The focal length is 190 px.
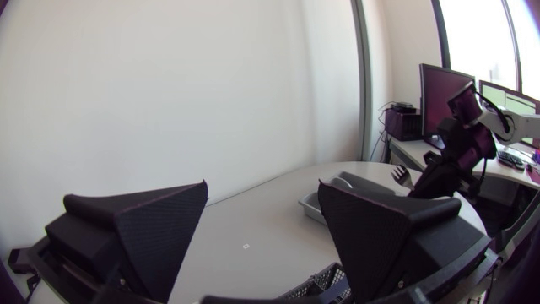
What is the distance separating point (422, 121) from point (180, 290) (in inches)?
54.80

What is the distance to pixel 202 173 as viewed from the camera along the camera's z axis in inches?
26.74

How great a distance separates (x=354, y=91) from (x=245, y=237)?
1141 millimetres

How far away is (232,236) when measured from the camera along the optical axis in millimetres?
533

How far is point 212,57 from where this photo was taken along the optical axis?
0.620 meters

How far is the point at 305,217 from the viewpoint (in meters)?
0.591

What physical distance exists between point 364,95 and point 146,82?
94.5 cm

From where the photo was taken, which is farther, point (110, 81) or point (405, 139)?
point (405, 139)

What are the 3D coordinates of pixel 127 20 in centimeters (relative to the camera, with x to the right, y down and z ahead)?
(-43.3, -37.7, 41.5)

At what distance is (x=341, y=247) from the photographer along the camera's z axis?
0.246 ft

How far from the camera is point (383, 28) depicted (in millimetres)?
1478

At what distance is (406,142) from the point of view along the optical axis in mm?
1086

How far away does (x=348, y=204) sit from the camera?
7.3 cm

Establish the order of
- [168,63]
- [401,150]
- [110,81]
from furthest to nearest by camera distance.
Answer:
[401,150], [168,63], [110,81]

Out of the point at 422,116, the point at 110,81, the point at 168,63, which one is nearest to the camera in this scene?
the point at 110,81

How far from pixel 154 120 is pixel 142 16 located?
36.0cm

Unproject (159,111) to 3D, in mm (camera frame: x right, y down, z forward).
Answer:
(-333, -86, 551)

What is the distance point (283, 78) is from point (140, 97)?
0.590 metres

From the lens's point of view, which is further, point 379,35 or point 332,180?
point 379,35

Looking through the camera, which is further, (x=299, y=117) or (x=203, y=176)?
(x=299, y=117)

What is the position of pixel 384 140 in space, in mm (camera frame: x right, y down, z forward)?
(972, 23, 1302)

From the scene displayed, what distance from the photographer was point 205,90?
63.1 cm

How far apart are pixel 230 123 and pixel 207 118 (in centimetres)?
9.7
